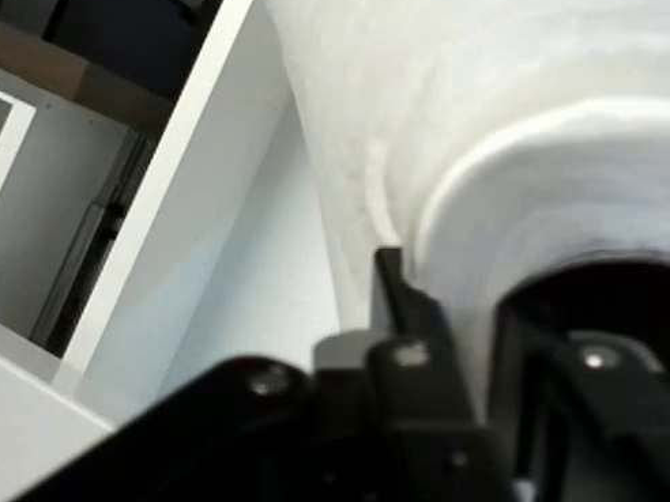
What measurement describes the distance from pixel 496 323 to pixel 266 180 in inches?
13.65

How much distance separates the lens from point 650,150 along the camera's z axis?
0.146 m

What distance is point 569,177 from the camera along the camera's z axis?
0.488 feet

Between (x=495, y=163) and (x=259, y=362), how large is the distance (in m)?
0.050

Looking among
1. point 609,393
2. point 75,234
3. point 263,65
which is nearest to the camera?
point 609,393

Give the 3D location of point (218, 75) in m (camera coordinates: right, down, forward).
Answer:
(-0.050, -0.075, 0.418)

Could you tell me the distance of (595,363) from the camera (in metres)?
0.129

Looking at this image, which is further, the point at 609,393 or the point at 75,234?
the point at 75,234

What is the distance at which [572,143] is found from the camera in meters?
0.147

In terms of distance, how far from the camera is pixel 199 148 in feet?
1.408

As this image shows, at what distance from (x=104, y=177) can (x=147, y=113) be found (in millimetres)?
62

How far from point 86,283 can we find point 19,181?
8.4 cm

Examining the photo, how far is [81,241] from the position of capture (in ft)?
1.686

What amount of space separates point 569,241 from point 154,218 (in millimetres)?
291

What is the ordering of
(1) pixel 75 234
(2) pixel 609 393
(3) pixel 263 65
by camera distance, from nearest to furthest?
(2) pixel 609 393, (3) pixel 263 65, (1) pixel 75 234

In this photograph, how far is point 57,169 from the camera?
0.475 m

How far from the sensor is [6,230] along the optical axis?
1.512 ft

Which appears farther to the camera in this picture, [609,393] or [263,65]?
[263,65]

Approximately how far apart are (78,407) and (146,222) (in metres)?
0.094

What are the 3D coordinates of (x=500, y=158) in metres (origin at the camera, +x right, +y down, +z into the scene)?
(0.024, -0.014, 0.148)

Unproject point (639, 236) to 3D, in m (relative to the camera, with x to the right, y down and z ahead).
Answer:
(0.045, -0.002, 0.152)

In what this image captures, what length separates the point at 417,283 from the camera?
15.7 cm
